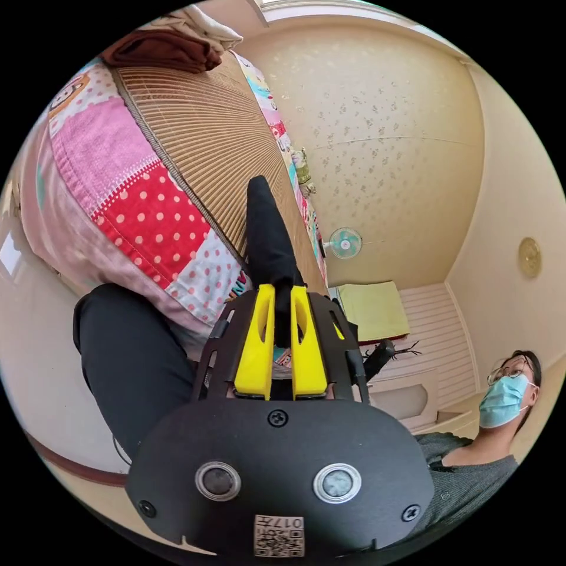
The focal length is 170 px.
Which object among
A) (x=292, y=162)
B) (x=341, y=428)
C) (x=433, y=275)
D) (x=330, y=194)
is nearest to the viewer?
(x=341, y=428)

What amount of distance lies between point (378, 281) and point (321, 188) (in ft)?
5.484

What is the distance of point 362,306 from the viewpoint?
2.223m

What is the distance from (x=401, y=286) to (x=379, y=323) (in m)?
0.907

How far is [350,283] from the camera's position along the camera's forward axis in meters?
2.412

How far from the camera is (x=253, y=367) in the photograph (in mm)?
68

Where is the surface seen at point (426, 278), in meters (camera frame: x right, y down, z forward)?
(2.389, -0.171, 2.219)

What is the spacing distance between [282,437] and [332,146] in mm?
1706

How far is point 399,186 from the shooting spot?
126.8cm

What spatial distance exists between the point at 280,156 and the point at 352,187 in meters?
1.026

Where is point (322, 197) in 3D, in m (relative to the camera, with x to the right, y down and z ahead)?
(0.359, -0.907, 1.483)

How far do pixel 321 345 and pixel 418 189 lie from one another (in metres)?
2.115

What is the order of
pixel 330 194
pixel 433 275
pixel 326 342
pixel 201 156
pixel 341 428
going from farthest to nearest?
pixel 433 275, pixel 330 194, pixel 201 156, pixel 326 342, pixel 341 428

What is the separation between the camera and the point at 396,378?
1.725m

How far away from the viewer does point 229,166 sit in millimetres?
249

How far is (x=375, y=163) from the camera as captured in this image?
114.4cm

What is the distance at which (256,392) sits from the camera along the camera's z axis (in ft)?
0.196

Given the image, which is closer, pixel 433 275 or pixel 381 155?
pixel 381 155

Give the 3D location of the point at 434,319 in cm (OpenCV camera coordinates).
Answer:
(239.9, 50.4, 201.7)

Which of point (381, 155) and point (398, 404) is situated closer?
point (381, 155)

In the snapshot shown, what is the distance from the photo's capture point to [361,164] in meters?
1.184

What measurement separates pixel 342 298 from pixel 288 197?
1937 mm

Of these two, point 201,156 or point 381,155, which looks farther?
point 381,155
